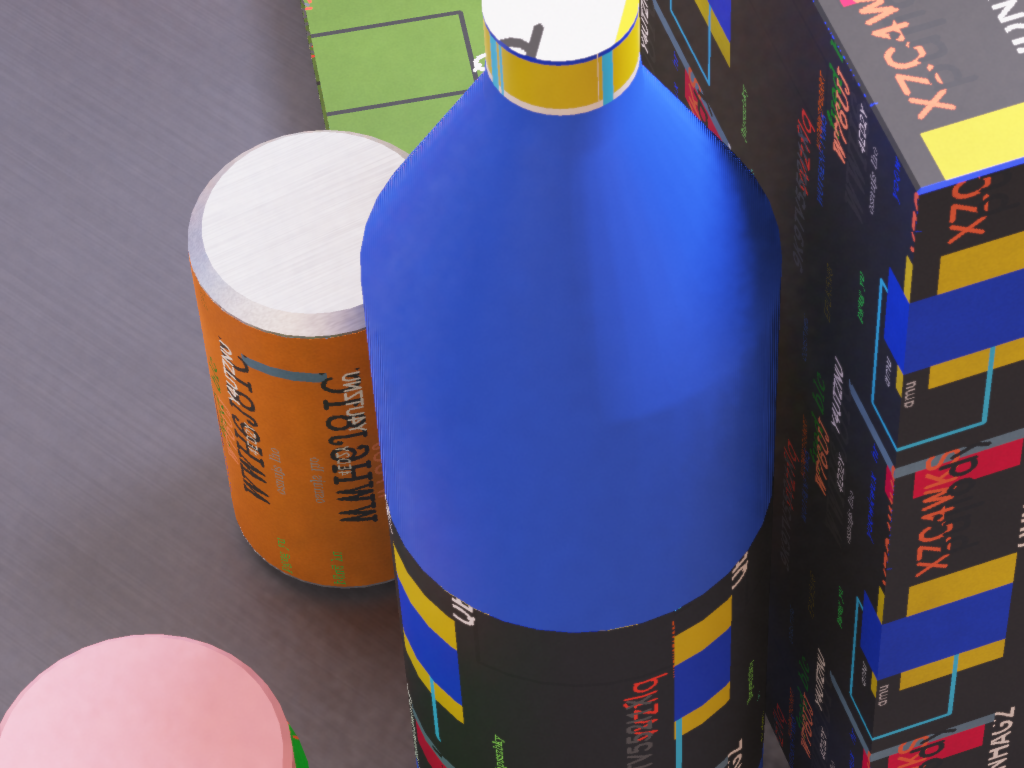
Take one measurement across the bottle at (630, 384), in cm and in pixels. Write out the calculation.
Physical size ≈ 8.5 cm
Edges: (373, 384), (776, 384)
Size in pixels = 776 − 373 = 403 px
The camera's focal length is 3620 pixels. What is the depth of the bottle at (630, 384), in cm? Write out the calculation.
Distance = focal length × physical size ÷ size in pixels = 3620 × 8.5 ÷ 403 = 76.4 cm
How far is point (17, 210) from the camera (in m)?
1.07
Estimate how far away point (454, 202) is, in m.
0.72
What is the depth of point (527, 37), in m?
0.69
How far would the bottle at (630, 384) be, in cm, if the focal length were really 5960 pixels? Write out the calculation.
Distance = focal length × physical size ÷ size in pixels = 5960 × 8.5 ÷ 403 = 125.7 cm
